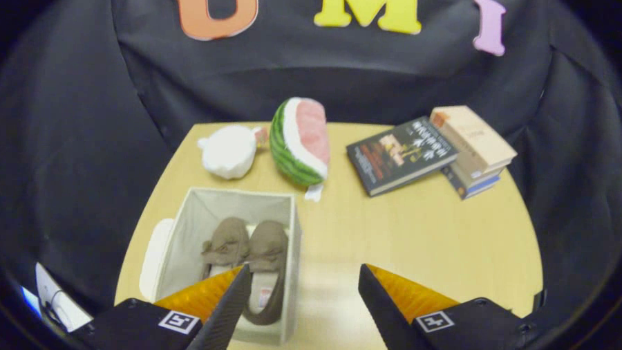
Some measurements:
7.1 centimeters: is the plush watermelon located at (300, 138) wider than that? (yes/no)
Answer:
yes
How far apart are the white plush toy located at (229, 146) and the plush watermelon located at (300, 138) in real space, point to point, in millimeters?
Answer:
Best guess: 178 millimeters.
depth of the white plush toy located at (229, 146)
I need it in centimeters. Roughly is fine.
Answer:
Approximately 52 centimeters.
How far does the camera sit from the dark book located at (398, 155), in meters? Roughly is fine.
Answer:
The depth is 0.53 meters.
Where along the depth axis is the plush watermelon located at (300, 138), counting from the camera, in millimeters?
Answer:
I'd estimate 500 millimeters.
